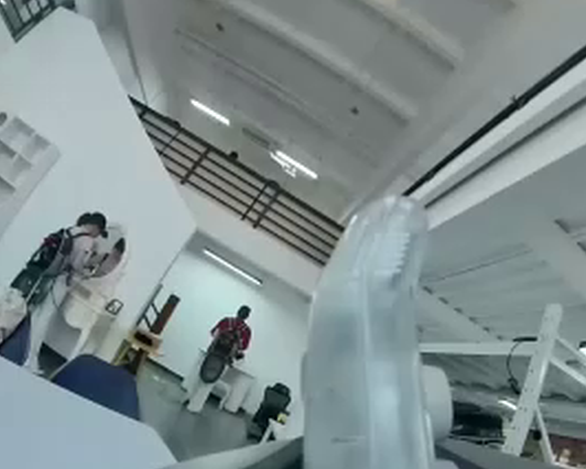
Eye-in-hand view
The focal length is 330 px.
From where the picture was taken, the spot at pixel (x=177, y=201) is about 3.78 m away.
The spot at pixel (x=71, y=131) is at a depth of 3.67 m.
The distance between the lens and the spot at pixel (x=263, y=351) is 5.65 m.
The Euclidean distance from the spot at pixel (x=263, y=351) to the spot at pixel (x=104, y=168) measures 3.79 m.
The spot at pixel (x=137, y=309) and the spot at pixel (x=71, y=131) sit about 2.25 m from each other.
